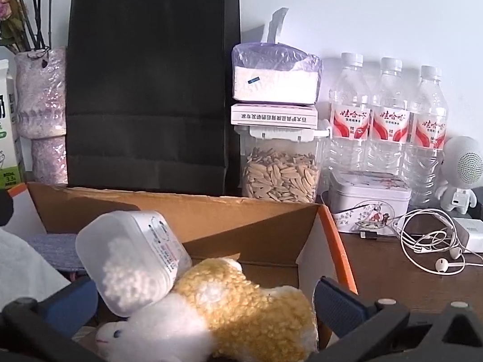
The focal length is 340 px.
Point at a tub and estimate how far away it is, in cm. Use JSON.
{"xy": [135, 259], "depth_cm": 20.5}
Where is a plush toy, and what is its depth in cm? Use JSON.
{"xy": [229, 309], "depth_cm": 19.6}
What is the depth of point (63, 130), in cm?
49.6
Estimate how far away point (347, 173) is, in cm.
41.8
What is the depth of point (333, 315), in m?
0.111
